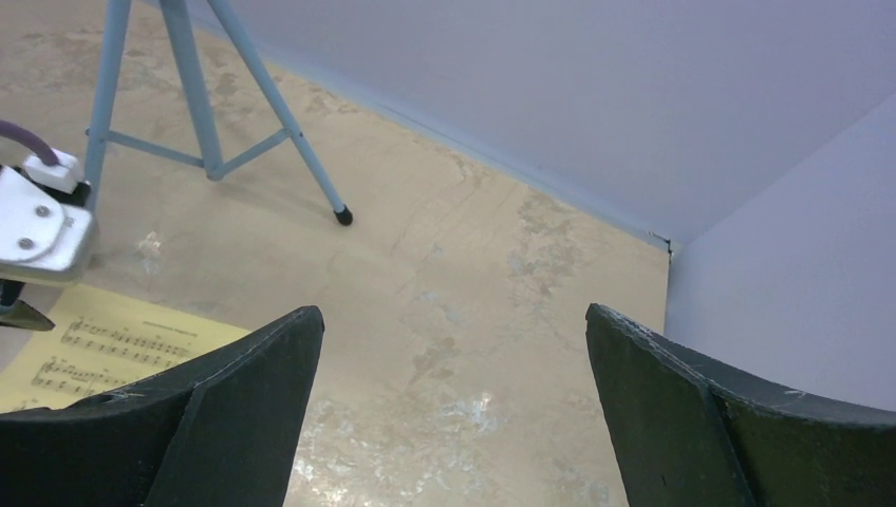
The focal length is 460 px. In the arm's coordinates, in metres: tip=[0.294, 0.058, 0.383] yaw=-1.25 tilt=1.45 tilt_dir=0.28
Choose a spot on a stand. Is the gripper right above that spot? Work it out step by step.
Stand: at (100, 134)
Going straight down, the gripper lands at: (349, 505)
Offset right in the picture ≈ -0.257 m
Offset up in the picture ≈ 0.250 m
Picture right, in the arm's axes = (cos(yaw), sin(yaw)) = (cos(-1.25), sin(-1.25)) = (0.315, -0.949)
Picture up, in the arm's axes = (-sin(yaw), cos(yaw)) = (0.949, 0.315)
Move = offset right × picture right + offset up × picture up = -0.257 × (0.315, -0.949) + 0.250 × (0.949, 0.315) = (0.156, 0.323) m
Target = tip + move = (0.294, 0.058) + (0.156, 0.323) = (0.450, 0.381) m
Length of the move = √(0.156² + 0.323²) = 0.359 m
Lined up (within 0.02 m)? 0.359 ≥ 0.02, so no
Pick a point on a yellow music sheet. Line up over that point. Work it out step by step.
Yellow music sheet: at (119, 338)
Going straight down, the gripper lands at: (349, 505)
Offset right in the picture ≈ -0.243 m
Offset up in the picture ≈ 0.137 m
Picture right, in the arm's axes = (cos(yaw), sin(yaw)) = (cos(-1.25), sin(-1.25)) = (0.315, -0.949)
Picture up, in the arm's axes = (-sin(yaw), cos(yaw)) = (0.949, 0.315)
Move = offset right × picture right + offset up × picture up = -0.243 × (0.315, -0.949) + 0.137 × (0.949, 0.315) = (0.053, 0.274) m
Target = tip + move = (0.294, 0.058) + (0.053, 0.274) = (0.347, 0.332) m
Length of the move = √(0.053² + 0.274²) = 0.279 m
Lined up before the move (within 0.02 m)? 0.279 ≥ 0.02, so no
